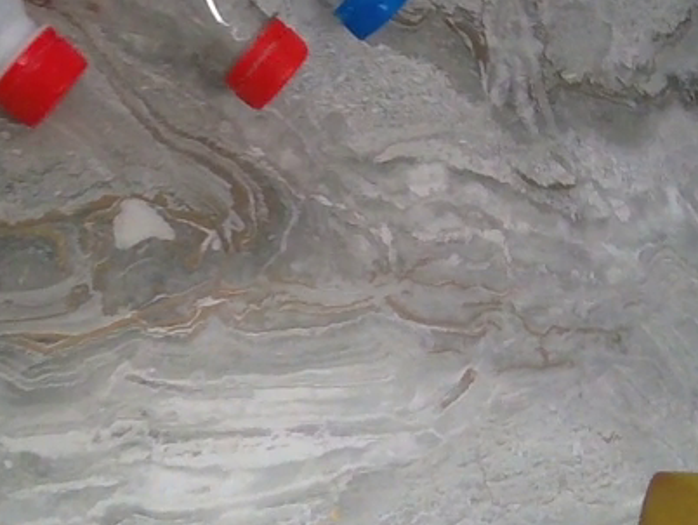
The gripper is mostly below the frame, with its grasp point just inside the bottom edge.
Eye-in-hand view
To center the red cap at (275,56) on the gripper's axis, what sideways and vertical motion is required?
The in-plane displacement from the gripper axis to the red cap at (275,56) amounts to 0.3 inches left and 1.3 inches up.
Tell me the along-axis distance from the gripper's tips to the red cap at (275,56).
To be level with the red cap at (275,56), the gripper must still advance 6.7 inches.
